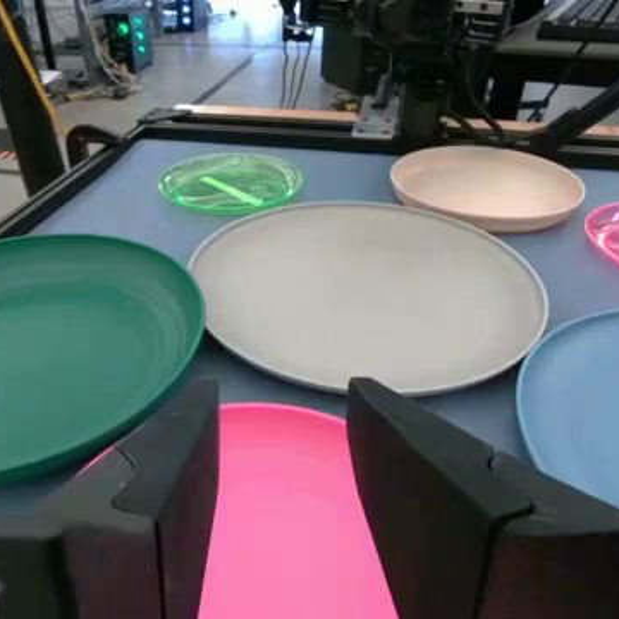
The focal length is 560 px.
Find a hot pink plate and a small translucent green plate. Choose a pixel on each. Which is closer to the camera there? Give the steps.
Hot pink plate: at (293, 561), depth: about 24.7 cm
Small translucent green plate: at (229, 183), depth: about 61.5 cm
Depths: 24.7 < 61.5
Closer: hot pink plate
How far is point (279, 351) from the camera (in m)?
0.372
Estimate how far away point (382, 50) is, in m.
0.644
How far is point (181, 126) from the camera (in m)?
0.771
